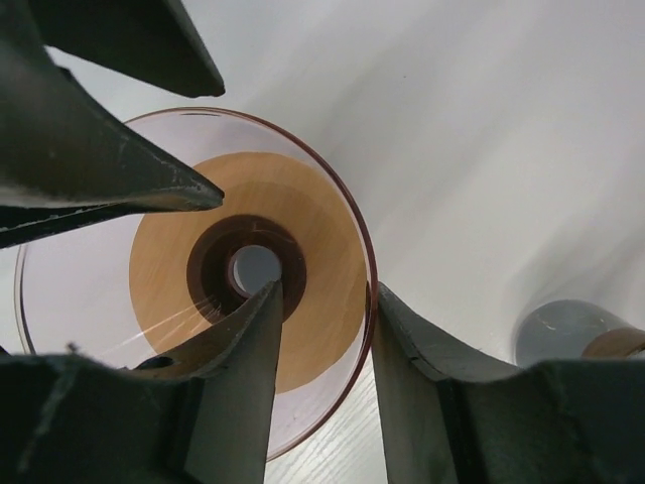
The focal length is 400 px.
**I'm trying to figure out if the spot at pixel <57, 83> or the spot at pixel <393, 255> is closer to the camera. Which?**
The spot at pixel <57, 83>.

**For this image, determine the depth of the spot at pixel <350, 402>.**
0.326 m.

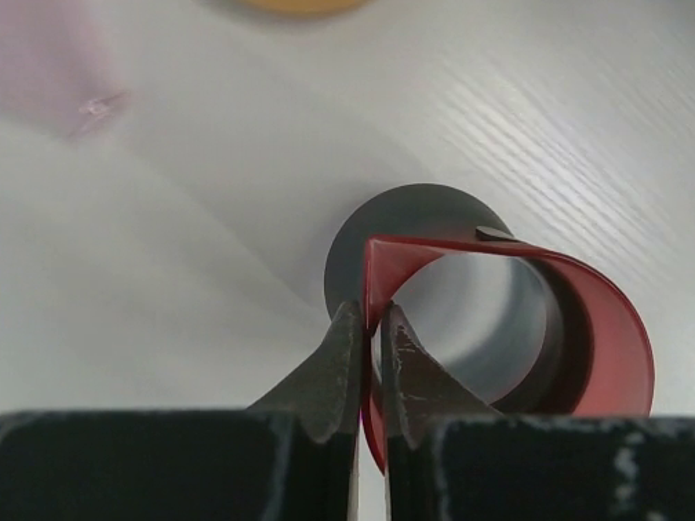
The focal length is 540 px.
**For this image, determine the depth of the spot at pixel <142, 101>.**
0.256 m.

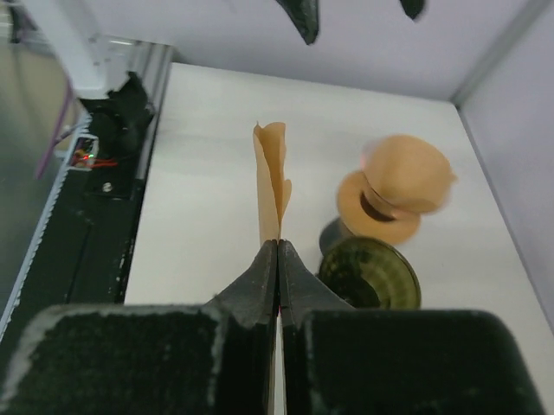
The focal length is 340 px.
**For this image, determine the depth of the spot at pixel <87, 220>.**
0.512 m.

